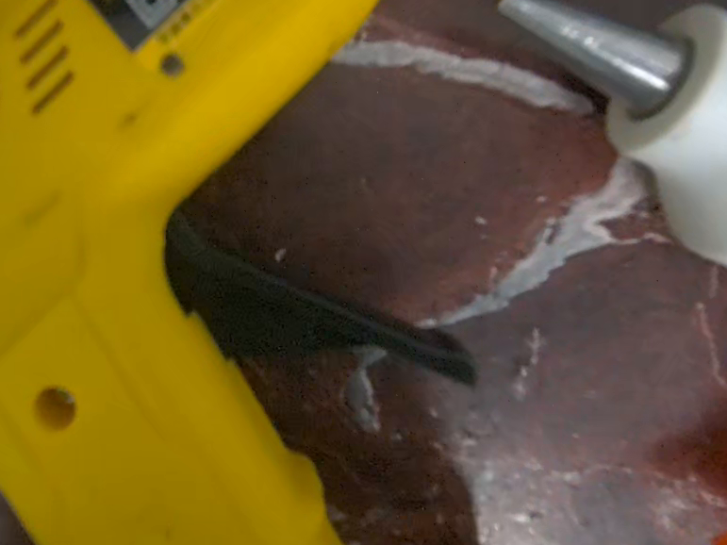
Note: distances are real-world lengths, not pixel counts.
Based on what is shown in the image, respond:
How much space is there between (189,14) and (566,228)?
0.217 feet

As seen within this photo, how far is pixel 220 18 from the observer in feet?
0.199

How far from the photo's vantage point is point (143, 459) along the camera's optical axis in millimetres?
68

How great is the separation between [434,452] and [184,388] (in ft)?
0.159

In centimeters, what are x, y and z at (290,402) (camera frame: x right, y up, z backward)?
(-1.2, -1.8, -9.8)

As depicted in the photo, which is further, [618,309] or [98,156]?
[618,309]

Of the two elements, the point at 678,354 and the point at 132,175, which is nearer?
the point at 132,175

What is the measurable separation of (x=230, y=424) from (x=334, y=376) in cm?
2.9

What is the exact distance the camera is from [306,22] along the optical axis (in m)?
0.063

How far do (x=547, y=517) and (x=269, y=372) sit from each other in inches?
1.95

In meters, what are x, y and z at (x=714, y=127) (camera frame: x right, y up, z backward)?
(0.041, 0.017, -0.083)

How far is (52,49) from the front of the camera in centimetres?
5.8

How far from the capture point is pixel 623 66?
3.36 inches

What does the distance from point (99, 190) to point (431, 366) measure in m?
0.056

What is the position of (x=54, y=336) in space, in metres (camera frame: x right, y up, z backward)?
(-0.034, -0.006, -0.064)

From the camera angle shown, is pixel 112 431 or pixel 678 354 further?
pixel 678 354

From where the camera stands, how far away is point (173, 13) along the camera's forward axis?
60mm

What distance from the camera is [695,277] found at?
10.9 cm

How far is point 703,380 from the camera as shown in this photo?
11.2 cm

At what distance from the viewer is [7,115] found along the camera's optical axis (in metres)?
0.059

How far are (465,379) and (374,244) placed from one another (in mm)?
23
